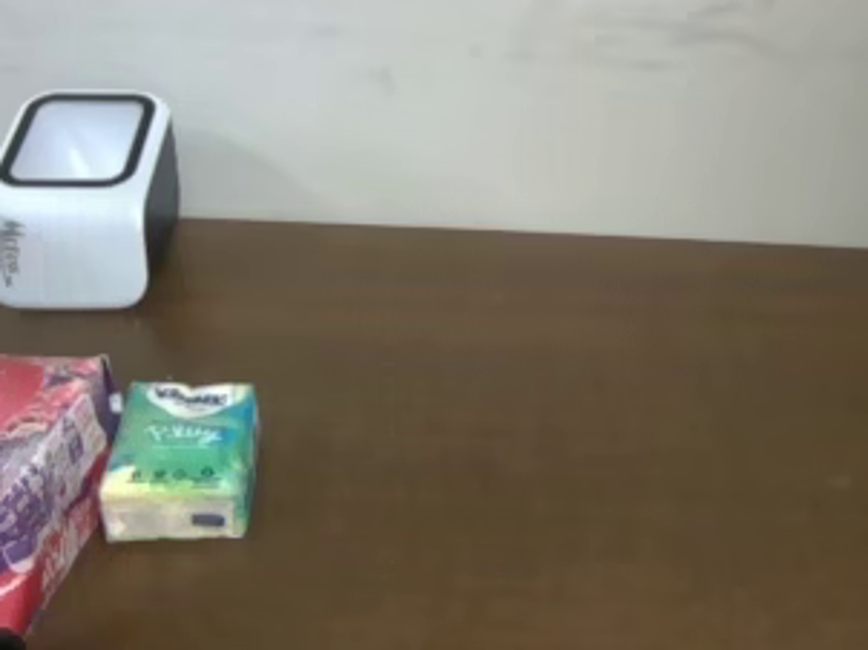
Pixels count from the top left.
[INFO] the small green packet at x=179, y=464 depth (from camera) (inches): 14
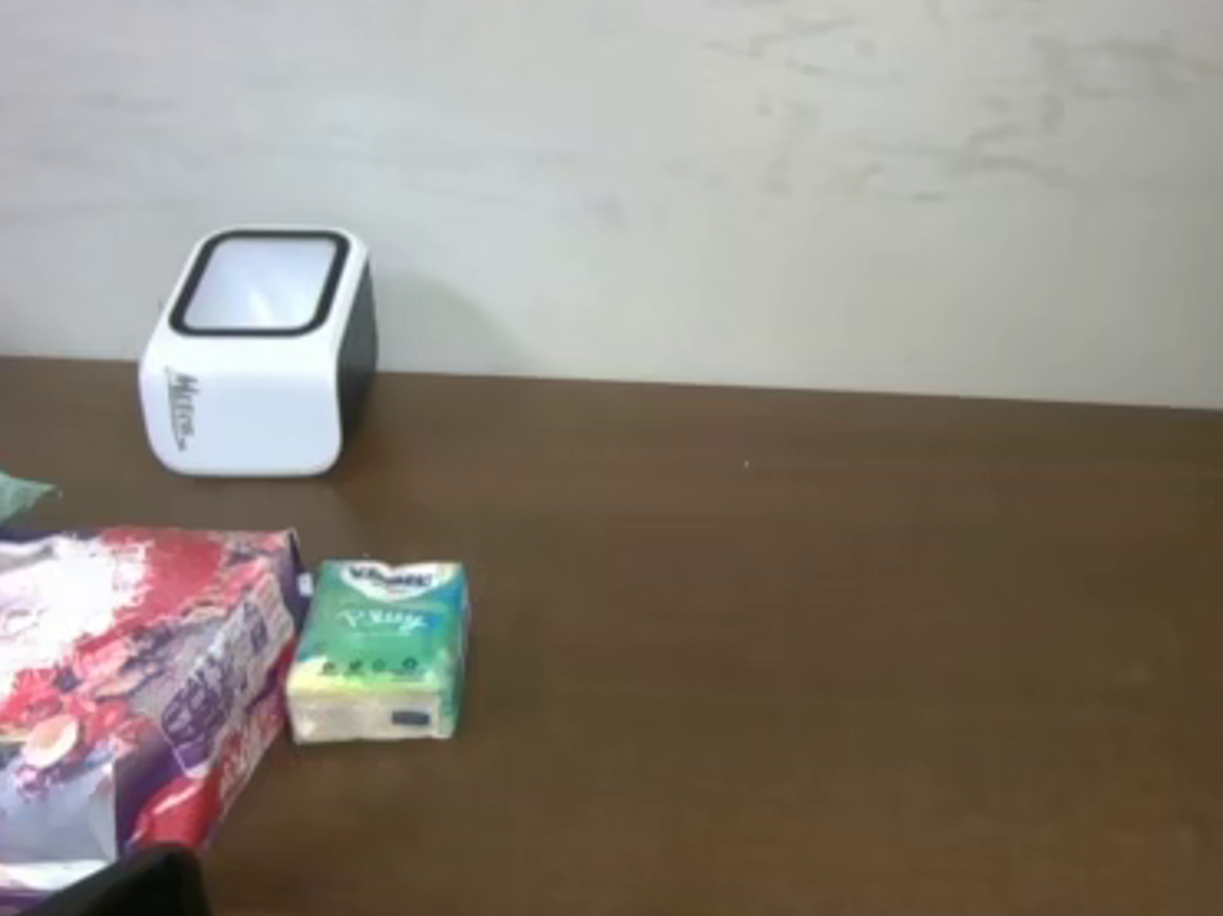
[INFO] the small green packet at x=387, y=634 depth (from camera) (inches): 14
